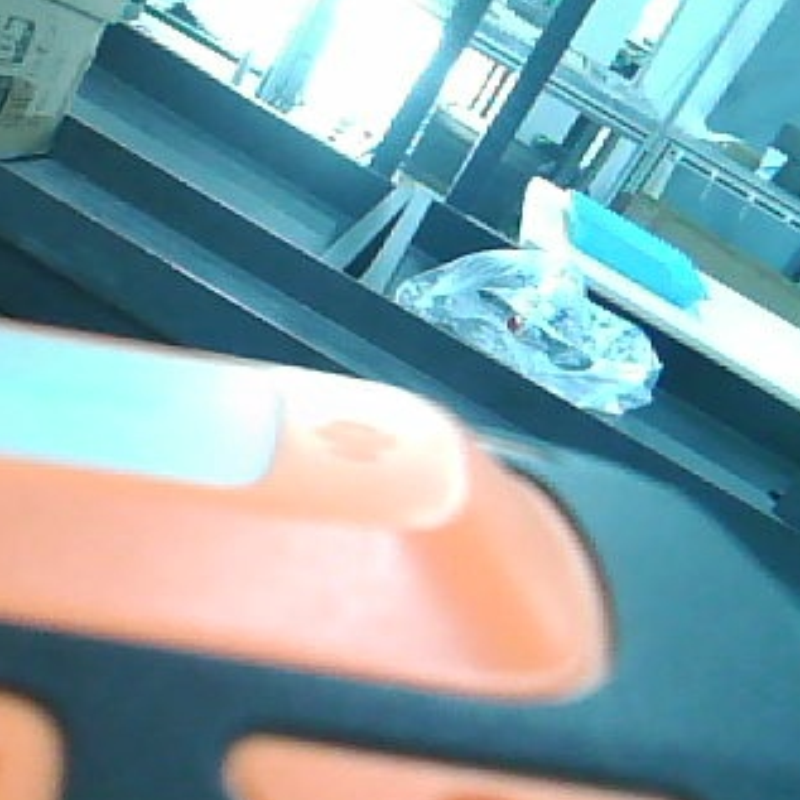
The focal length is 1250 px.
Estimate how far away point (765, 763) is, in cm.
6.0
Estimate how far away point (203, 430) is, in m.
0.080
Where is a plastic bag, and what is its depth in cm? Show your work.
Position in the image: (518, 304)
Endpoints: (448, 262), (654, 380)
Apparent size = sqrt((654 - 448)^2 + (380 - 262)^2) = 237 px
True size: about 27.1 cm
Distance = focal length * true size / apparent size = 1250 * 27.1 / 237 = 142.9 cm
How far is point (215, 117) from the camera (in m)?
1.614
